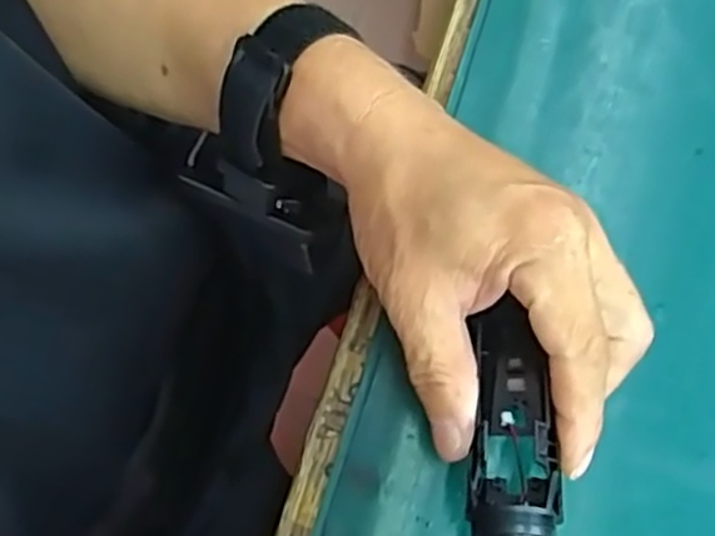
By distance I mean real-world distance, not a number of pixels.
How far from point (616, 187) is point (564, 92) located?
49 millimetres

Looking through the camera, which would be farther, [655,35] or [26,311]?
[655,35]

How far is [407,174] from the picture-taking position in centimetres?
28.3

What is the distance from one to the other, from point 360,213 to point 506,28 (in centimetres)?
13.2

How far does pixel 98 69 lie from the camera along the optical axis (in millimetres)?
358

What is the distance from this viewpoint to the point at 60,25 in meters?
0.348

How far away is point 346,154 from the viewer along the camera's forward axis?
301 millimetres

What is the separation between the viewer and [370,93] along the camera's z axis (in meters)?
0.299

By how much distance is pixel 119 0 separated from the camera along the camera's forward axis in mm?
336

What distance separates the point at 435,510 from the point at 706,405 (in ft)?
0.382

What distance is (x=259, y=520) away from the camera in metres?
0.555

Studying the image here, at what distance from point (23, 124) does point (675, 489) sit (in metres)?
0.274

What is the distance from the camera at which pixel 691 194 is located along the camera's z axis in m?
0.346

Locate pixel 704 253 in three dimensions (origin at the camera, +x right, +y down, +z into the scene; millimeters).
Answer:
(146, -6, 338)

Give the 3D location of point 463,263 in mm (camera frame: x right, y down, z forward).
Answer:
(36, -1, 277)

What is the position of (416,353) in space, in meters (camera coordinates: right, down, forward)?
(0.021, 0.031, 0.289)

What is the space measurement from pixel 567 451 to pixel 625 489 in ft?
0.190

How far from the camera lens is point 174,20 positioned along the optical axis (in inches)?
13.04

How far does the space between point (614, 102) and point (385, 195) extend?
0.445 feet
